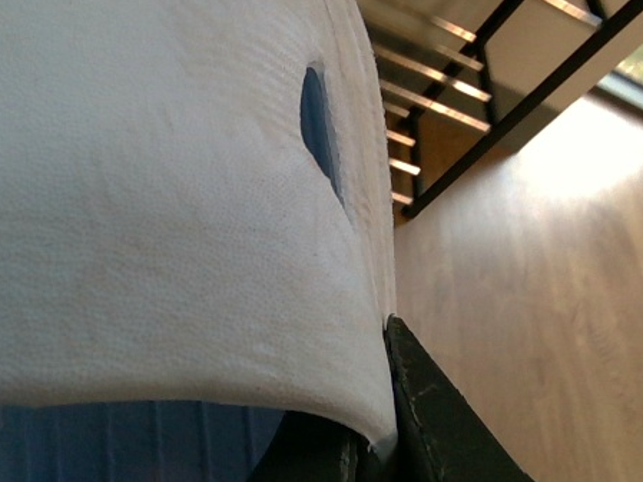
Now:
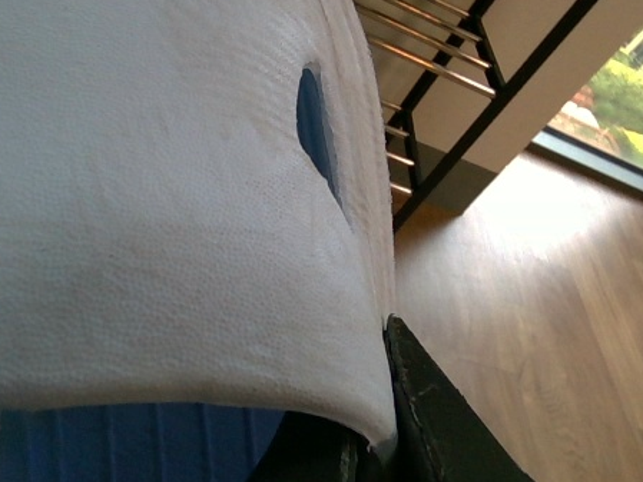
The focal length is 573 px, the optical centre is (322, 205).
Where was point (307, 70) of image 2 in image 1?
moved
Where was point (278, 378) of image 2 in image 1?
moved
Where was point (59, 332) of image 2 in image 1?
moved
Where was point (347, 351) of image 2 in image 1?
on the gripper
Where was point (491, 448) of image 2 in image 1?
on the gripper
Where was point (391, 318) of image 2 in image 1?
on the gripper
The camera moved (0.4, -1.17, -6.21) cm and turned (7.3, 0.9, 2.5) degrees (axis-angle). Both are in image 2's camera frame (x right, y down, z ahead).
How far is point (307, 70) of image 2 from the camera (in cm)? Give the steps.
Match in image 1: it moved, so can't triangulate
Depth ~ 9.2 cm
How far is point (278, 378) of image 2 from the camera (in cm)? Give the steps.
Match in image 1: it moved, so can't triangulate
Depth ~ 6.2 cm
